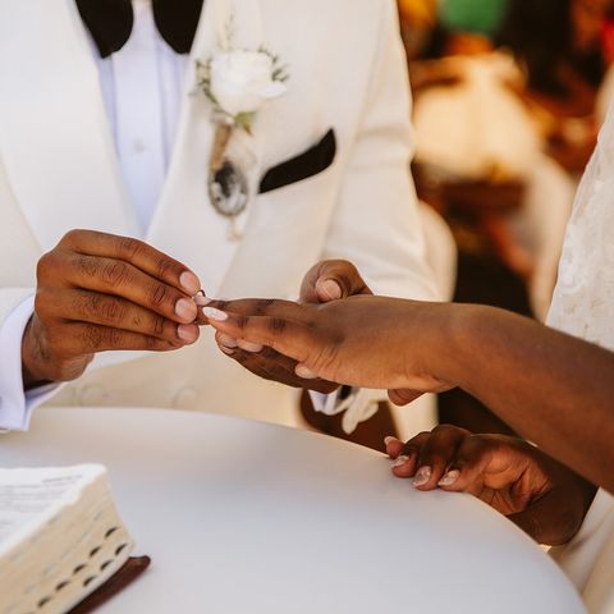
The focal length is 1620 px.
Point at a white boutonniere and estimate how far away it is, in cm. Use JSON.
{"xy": [237, 111], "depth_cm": 114.5}
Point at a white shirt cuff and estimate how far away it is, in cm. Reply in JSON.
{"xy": [9, 380], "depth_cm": 104.0}
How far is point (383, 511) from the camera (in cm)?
92.5
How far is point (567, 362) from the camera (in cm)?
82.7
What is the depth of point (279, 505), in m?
0.93
